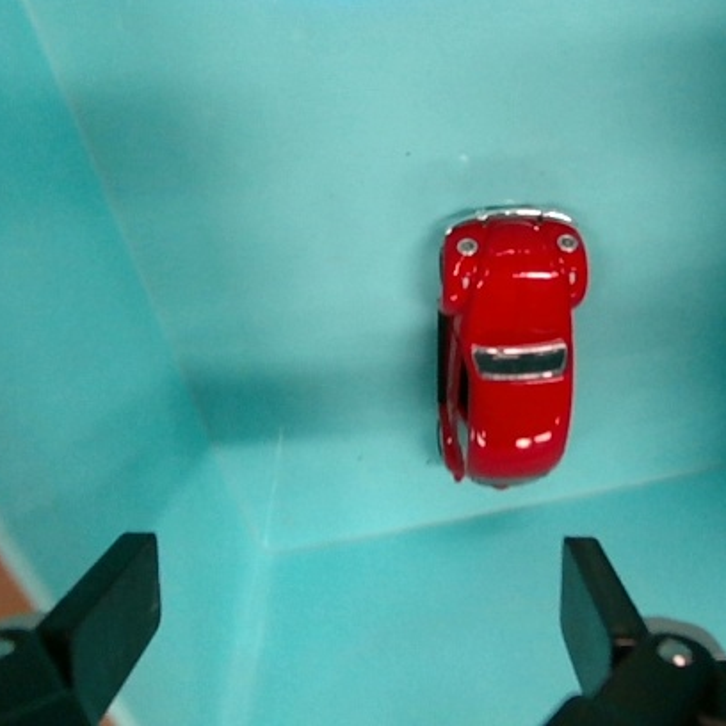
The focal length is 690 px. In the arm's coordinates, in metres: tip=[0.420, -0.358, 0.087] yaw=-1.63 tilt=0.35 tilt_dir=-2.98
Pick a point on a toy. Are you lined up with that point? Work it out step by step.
Toy: at (513, 349)
Where the gripper would land: (357, 355)
Error right in the image ≈ 0.049 m
Error up in the image ≈ 0.018 m
Image right, in the arm's axes = (cos(yaw), sin(yaw)) = (cos(-1.63), sin(-1.63)) = (-0.059, -0.998)
Image up, in the arm's axes = (-sin(yaw), cos(yaw)) = (0.998, -0.059)
Move = error right × image right + error up × image up = 0.049 × (-0.059, -0.998) + 0.018 × (0.998, -0.059) = (0.015, -0.050) m
New position = tip + move = (0.420, -0.358) + (0.015, -0.050) = (0.435, -0.408) m
Length of the move = √(0.015² + (-0.050)²) = 0.052 m
Lined up (within 0.02 m)? 0.052 ≥ 0.02, so no
